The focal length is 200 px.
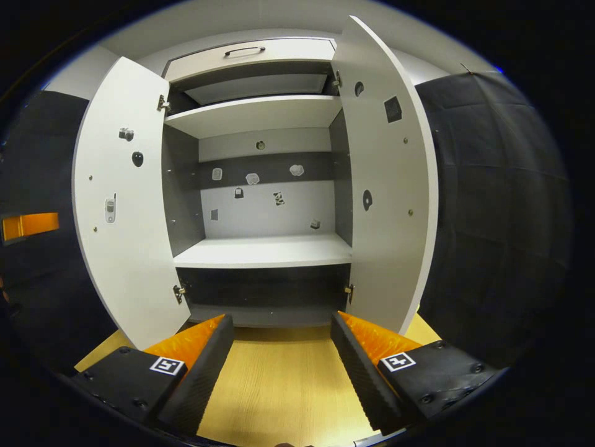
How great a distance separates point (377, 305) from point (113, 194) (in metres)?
0.532

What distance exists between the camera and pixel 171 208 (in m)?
0.472

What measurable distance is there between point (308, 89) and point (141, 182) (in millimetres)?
663

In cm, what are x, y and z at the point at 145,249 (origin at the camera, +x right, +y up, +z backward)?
(-33.2, -6.5, -34.1)

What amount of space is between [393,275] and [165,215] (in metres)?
0.532

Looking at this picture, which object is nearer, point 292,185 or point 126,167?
point 126,167

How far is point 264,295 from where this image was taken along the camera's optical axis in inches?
25.41

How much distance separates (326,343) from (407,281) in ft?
1.476

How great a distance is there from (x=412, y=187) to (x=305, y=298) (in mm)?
545

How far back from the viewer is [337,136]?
562 mm

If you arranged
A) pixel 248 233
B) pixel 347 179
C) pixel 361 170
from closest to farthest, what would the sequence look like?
1. pixel 361 170
2. pixel 347 179
3. pixel 248 233

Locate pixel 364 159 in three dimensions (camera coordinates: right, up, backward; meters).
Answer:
(0.127, 0.134, -0.339)

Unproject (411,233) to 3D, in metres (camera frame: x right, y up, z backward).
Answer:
(0.139, -0.013, -0.214)

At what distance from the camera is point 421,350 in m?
0.064

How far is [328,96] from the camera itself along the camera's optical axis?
0.416 metres

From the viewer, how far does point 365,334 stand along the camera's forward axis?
0.338ft

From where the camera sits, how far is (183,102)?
18.28 inches

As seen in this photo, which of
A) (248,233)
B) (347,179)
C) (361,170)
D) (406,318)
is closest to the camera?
(406,318)

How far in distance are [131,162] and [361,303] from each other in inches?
23.53

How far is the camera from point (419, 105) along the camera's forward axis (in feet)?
0.496

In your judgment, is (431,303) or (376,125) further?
(431,303)

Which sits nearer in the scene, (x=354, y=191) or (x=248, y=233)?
(x=354, y=191)

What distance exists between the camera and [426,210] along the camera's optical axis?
0.590 ft
